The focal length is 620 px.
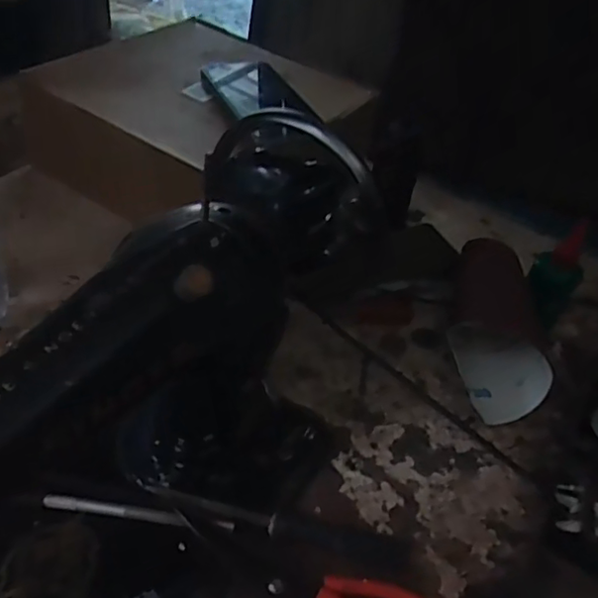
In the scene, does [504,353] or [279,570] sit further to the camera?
[504,353]

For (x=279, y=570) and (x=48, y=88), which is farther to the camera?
(x=48, y=88)

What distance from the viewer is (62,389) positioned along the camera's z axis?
25.7 cm

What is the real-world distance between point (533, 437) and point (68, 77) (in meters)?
0.528

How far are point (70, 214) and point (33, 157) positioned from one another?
0.090m

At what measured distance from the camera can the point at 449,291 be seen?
0.541 meters

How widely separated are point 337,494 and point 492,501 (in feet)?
0.369

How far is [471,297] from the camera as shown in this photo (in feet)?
1.723

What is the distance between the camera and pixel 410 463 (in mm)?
450

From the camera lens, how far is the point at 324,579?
0.369m

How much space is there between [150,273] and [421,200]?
463 mm

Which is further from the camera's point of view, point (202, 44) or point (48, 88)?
point (202, 44)

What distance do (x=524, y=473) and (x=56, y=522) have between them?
324 millimetres

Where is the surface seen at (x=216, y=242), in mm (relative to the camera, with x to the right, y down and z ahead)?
(-42, -29, 313)

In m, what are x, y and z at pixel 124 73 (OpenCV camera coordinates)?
(-0.176, -0.226, 0.620)

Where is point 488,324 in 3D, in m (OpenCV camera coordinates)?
(0.158, 0.021, 0.513)

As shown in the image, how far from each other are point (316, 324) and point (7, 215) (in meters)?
0.306

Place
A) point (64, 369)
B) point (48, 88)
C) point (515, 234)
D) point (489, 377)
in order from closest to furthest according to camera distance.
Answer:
point (64, 369) < point (489, 377) < point (48, 88) < point (515, 234)

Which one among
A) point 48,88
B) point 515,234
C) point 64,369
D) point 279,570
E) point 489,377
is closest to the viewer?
point 64,369

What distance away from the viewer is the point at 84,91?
57.9cm

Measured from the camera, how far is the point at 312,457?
44.0 centimetres

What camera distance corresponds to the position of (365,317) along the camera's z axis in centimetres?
54.1

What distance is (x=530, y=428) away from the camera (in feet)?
1.585
